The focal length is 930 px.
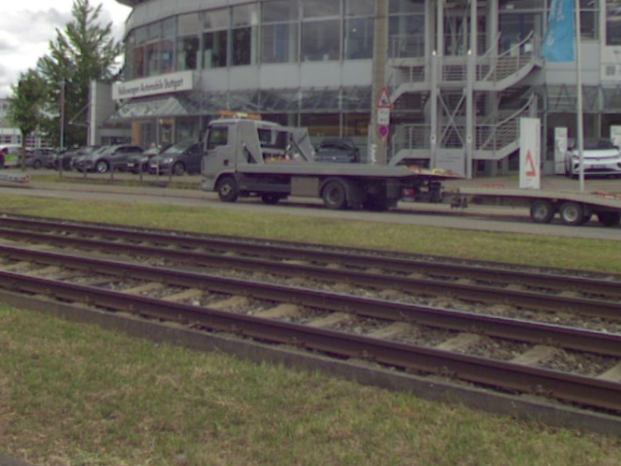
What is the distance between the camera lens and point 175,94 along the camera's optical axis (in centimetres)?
5055

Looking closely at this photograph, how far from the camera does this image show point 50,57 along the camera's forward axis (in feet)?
243

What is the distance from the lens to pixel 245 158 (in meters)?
28.6

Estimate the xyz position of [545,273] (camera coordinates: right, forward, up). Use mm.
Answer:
(2802, 11680, -448)

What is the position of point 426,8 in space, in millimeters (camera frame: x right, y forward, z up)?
(4987, 40442, 9486)

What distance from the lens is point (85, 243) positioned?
53.7 ft

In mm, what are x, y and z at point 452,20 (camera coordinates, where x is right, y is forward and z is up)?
(6426, 42669, 9481)

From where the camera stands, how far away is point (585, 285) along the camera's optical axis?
10.6m

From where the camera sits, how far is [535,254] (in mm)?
13038

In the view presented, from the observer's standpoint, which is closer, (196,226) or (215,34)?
(196,226)

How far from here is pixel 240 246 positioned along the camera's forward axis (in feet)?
49.0

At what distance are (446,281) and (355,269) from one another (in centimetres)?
136

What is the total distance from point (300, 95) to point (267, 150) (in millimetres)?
16485

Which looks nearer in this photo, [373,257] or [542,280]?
[542,280]

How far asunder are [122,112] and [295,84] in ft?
72.9

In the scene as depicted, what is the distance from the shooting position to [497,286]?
37.1ft

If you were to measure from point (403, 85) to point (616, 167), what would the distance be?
421 inches

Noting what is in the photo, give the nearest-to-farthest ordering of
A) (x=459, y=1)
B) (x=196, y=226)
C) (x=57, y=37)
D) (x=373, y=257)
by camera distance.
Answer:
(x=373, y=257), (x=196, y=226), (x=459, y=1), (x=57, y=37)

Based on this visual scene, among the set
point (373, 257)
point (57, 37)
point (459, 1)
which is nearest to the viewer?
point (373, 257)

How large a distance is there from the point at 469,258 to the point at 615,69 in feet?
103

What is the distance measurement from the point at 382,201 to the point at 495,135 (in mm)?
13032

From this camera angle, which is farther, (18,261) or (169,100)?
(169,100)

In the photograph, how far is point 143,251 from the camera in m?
15.0
